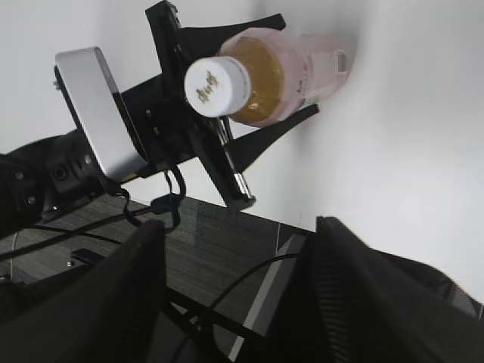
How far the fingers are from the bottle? 115 millimeters
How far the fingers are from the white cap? 91 millimeters
